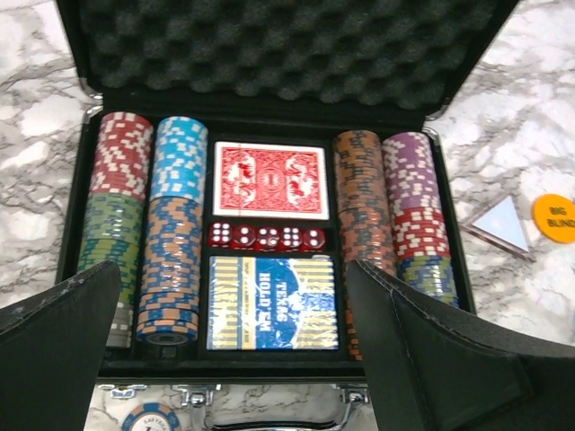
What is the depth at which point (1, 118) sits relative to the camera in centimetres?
31.3

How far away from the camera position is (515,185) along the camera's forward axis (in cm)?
39.2

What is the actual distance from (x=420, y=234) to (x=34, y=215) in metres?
0.298

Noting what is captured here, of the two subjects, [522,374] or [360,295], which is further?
[360,295]

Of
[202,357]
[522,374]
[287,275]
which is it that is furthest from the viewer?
[287,275]

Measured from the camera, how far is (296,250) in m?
0.297

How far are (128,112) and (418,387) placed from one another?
277mm

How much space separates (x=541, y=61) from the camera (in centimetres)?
46.6

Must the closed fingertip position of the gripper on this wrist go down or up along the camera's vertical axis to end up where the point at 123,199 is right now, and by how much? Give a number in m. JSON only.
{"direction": "up", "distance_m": 0.031}

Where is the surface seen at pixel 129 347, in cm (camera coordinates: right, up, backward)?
(-10.3, -8.7, -24.4)

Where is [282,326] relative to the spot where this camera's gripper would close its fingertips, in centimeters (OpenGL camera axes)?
(1.6, -5.6, -12.1)

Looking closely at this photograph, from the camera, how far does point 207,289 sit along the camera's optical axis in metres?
0.270

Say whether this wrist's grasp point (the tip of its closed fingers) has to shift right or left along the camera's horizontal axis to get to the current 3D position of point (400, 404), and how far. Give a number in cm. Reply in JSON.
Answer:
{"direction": "right", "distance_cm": 4.9}

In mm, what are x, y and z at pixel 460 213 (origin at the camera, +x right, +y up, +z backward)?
(156, 2, -367)

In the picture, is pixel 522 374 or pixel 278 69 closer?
pixel 522 374

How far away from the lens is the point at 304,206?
31.1 centimetres

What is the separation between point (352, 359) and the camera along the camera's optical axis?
0.268m

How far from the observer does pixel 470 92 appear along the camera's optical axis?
1.401 feet

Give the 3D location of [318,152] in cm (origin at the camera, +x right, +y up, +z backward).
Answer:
(2.5, 5.3, -33.1)

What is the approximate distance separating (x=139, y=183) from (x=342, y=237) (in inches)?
6.15

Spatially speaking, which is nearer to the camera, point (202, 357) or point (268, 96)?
point (202, 357)

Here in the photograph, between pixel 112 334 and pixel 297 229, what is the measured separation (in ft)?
0.489

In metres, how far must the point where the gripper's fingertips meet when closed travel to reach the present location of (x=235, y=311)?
0.128

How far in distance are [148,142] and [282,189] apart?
111 millimetres

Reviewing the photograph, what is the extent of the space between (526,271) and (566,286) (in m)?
0.038

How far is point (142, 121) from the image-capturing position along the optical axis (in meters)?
0.291

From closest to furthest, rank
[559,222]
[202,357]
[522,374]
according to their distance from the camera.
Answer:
[522,374]
[202,357]
[559,222]
